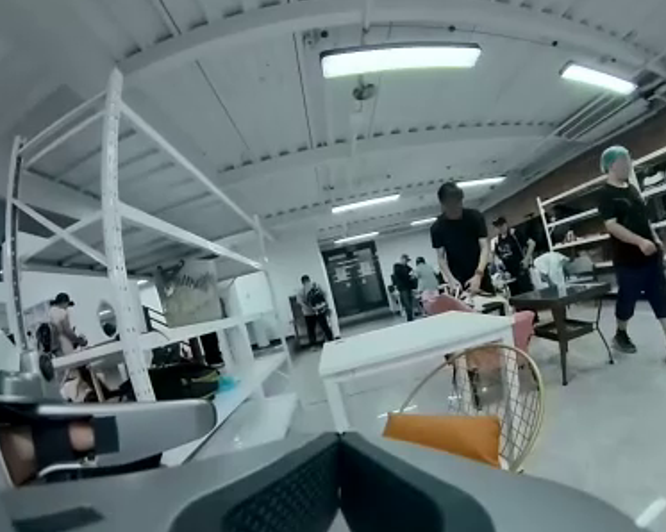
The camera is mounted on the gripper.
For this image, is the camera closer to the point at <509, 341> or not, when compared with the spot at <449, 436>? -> no
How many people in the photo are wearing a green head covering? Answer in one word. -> One
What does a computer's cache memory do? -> It keeps frequently used data close to the processor so it can be reached quickly.
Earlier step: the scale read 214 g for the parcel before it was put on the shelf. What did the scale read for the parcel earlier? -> The scale read 214 g for the parcel.
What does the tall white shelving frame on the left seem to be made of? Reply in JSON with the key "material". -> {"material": "metal"}
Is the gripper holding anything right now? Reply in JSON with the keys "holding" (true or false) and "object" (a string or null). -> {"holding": false, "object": null}
